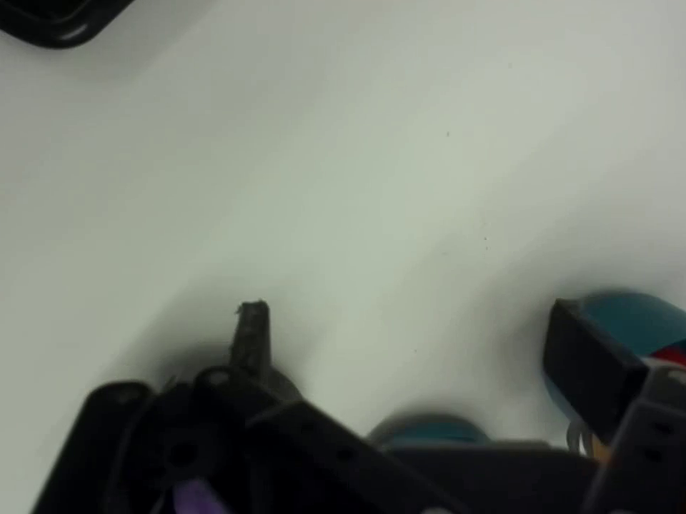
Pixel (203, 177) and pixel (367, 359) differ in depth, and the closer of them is pixel (203, 177).
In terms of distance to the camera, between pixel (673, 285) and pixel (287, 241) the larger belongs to pixel (673, 285).
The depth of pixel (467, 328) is 0.39 meters.
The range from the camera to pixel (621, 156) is 0.37 meters.
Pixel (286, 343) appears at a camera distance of 0.37 meters.
